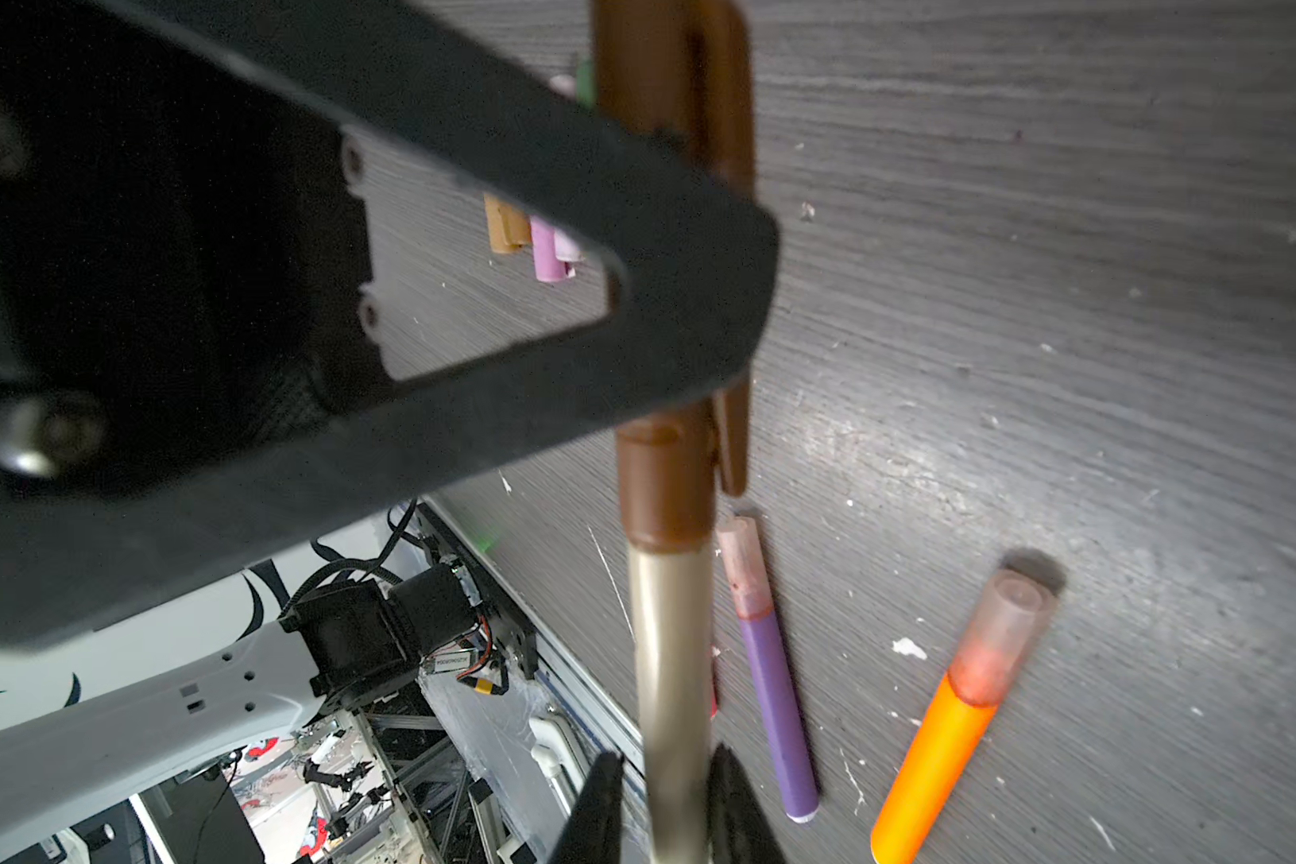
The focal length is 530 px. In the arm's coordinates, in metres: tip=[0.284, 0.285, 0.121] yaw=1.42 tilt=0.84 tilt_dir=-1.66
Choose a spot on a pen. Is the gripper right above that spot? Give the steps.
Pen: at (1017, 604)
Spot straight below the gripper: (929, 529)
Error right in the picture ≈ 0.028 m
Error up in the picture ≈ -0.002 m
Picture right, in the arm's axes = (cos(yaw), sin(yaw)) = (cos(1.42), sin(1.42)) = (0.150, 0.989)
Picture up, in the arm's axes = (-sin(yaw), cos(yaw)) = (-0.989, 0.150)
Move = error right * picture right + error up * picture up = 0.028 * (0.150, 0.989) + (-0.002) * (-0.989, 0.150) = (0.006, 0.027) m
New position = tip + move = (0.284, 0.285) + (0.006, 0.027) = (0.290, 0.312) m
Distance to move = sqrt(0.006^2 + 0.027^2) = 0.028 m
Lined up (within 0.02 m)? 0.028 >= 0.02, so no
